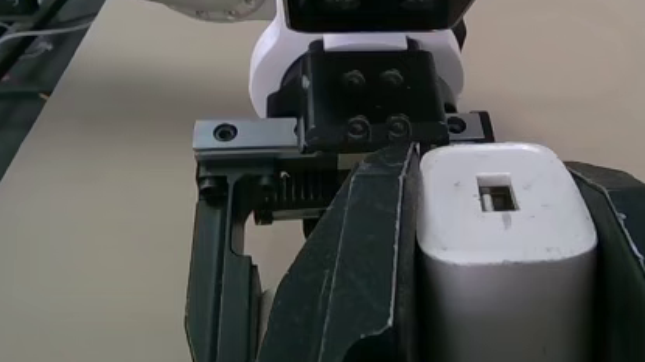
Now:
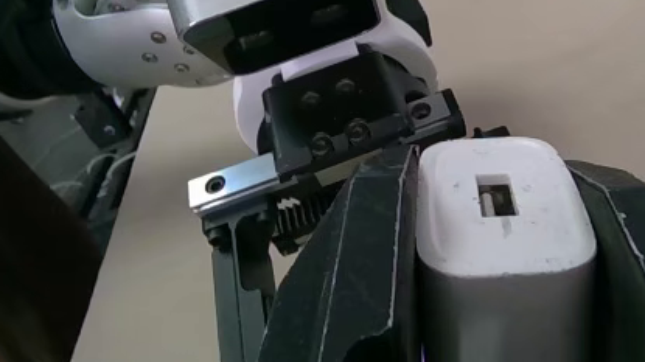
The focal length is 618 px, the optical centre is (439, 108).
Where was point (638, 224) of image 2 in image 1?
on the gripper
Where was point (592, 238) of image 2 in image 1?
on the gripper
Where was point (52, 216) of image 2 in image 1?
out of view
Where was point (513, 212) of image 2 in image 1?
on the gripper
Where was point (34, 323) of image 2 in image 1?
out of view
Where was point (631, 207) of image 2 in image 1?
on the gripper
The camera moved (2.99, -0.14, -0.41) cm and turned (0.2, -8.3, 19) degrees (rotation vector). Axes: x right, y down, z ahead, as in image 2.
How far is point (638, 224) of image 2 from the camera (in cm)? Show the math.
Same point in image 1: it moves with the camera, so can't triangulate
Depth ≈ 7.2 cm
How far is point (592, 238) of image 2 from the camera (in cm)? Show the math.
Same point in image 1: it moves with the camera, so can't triangulate
Depth ≈ 7.5 cm
